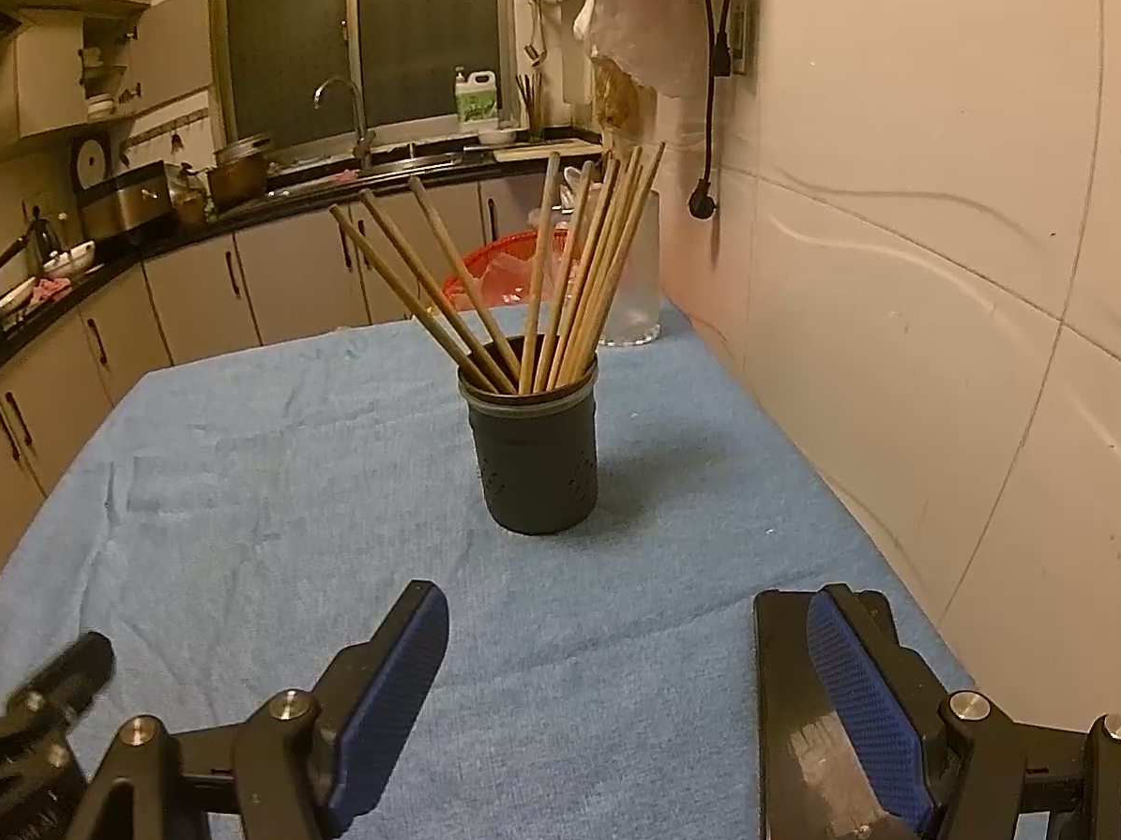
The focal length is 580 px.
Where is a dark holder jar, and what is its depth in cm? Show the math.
Pixel: (535, 457)
Edge pixels: (477, 456), (597, 438)
Span in the image = √((597 - 477)² + (456 - 438)²) = 121 px
Actual span ≈ 7.1 cm
Depth = focal length · actual span / span in the image = 580 · 7.1 / 121 = 34.0 cm
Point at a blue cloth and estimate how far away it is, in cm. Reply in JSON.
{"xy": [258, 485], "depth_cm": 38.7}
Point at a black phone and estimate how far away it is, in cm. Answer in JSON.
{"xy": [830, 757], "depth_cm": 21.0}
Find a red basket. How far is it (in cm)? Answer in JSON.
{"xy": [511, 264], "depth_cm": 78.7}
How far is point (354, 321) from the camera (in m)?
1.527
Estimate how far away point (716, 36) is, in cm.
57.2
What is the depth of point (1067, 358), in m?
0.263
